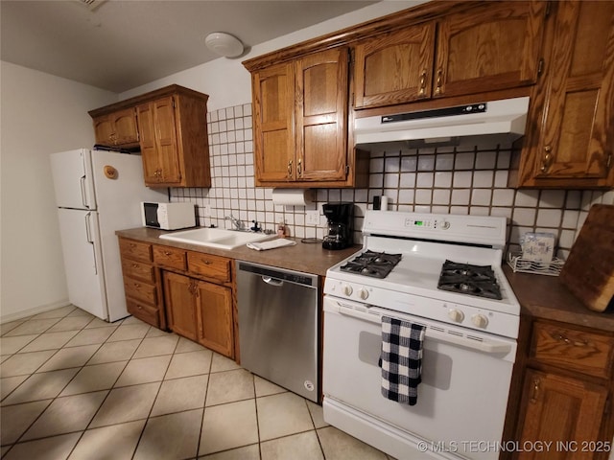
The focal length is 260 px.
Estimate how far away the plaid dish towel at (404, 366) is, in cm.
109.8
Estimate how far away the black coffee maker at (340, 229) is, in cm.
177.2
